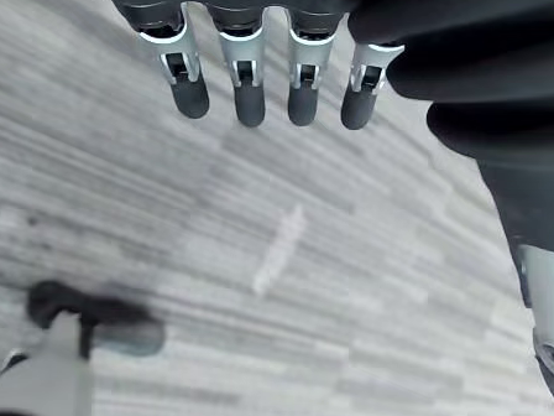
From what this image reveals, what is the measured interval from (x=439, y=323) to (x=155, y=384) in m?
0.682

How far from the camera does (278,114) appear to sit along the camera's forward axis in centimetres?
60.9

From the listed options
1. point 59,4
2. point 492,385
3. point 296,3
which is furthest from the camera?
point 492,385

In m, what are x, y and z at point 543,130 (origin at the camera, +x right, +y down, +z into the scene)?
(0.044, -0.013, 0.061)

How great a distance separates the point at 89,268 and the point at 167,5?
49.7 cm

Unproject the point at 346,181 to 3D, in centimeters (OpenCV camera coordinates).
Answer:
(13.3, -5.1, 70.1)

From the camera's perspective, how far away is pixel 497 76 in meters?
0.059

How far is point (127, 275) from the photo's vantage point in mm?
541

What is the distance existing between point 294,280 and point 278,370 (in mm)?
174

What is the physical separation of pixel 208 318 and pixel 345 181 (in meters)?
0.345

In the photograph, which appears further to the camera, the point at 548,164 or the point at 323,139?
the point at 323,139

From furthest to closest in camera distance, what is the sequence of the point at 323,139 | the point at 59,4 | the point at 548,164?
1. the point at 323,139
2. the point at 59,4
3. the point at 548,164

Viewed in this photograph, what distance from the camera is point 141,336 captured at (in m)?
0.565

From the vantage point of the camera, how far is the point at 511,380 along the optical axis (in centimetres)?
117.4

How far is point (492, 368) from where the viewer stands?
110.4 cm

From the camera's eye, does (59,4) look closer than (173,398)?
Yes

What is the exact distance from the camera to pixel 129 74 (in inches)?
19.38

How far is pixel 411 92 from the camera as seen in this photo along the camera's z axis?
3.29 inches

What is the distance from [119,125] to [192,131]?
98mm

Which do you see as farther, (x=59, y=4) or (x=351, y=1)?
(x=59, y=4)

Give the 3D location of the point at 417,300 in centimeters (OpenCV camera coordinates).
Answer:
(32.5, 21.2, 86.5)

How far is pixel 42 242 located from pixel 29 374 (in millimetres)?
185

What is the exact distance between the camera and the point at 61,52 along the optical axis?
17.81 inches
